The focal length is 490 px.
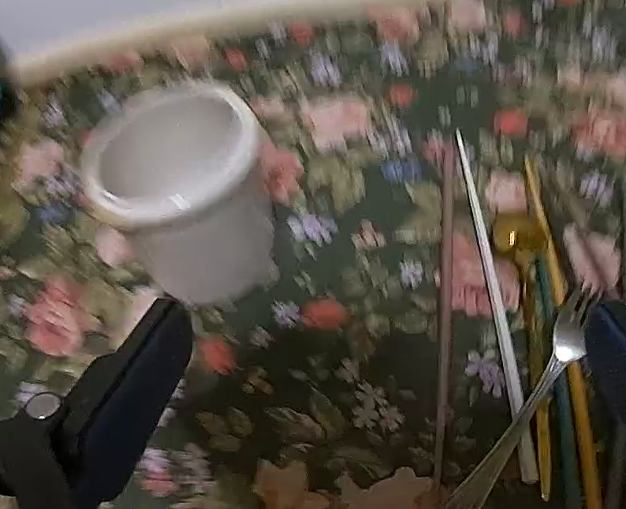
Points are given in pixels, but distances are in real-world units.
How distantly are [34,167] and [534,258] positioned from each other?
0.396 meters

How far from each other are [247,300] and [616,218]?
0.236 m

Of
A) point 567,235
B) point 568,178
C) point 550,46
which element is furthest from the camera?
point 550,46

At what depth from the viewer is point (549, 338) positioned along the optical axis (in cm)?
24.0

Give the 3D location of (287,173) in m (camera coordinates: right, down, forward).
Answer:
(-0.018, -0.055, 0.330)

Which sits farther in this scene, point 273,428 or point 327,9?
point 327,9

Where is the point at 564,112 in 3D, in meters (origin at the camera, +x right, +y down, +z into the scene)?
(0.199, -0.109, 0.335)

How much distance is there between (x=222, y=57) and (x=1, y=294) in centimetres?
28.1

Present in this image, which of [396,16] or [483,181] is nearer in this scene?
[483,181]

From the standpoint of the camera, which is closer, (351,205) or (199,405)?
(199,405)

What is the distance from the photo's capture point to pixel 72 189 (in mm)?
348

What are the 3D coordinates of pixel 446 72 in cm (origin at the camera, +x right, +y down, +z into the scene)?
(11.1, -15.3, 37.6)

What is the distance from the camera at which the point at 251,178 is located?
0.764 ft

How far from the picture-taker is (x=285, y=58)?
0.407 meters

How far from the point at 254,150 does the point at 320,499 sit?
17.0 centimetres

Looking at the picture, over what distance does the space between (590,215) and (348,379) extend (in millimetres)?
185

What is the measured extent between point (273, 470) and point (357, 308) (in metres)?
0.101

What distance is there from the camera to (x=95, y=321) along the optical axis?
281mm

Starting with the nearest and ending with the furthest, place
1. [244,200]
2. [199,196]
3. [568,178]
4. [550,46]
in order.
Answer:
[199,196]
[244,200]
[568,178]
[550,46]

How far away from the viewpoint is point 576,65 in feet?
1.208

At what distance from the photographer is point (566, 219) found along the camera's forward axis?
278 millimetres

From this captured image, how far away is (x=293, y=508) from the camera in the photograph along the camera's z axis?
8.34 inches

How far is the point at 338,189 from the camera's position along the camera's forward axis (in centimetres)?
31.7
